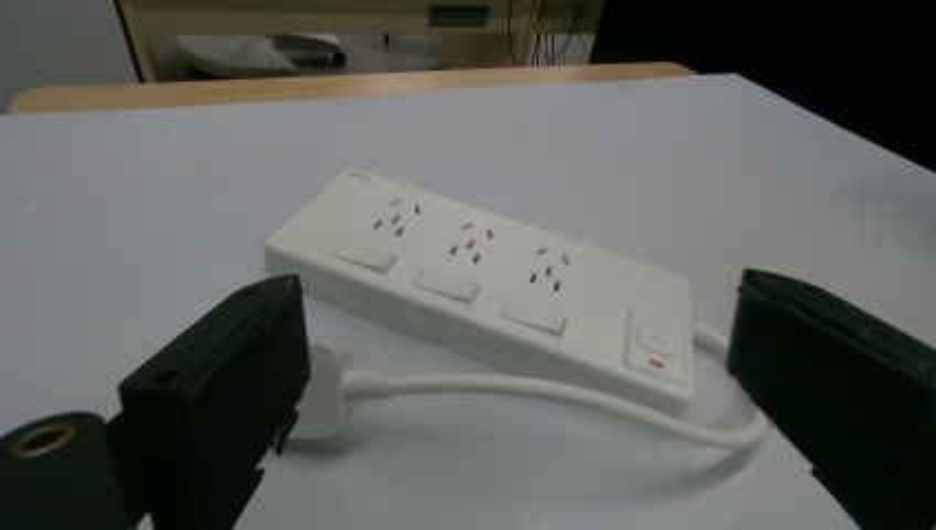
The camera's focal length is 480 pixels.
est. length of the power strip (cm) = 21.0
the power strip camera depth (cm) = 23.3
